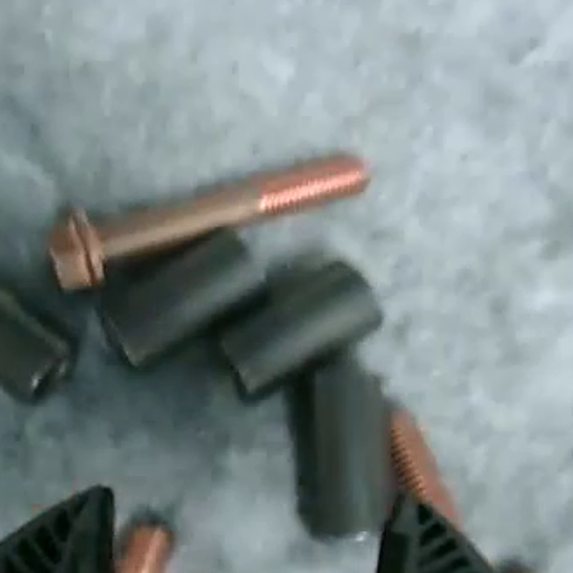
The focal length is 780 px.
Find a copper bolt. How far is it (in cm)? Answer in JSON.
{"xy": [80, 244], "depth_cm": 16.1}
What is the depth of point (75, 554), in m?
0.113
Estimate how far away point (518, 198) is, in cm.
18.1
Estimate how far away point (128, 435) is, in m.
0.166
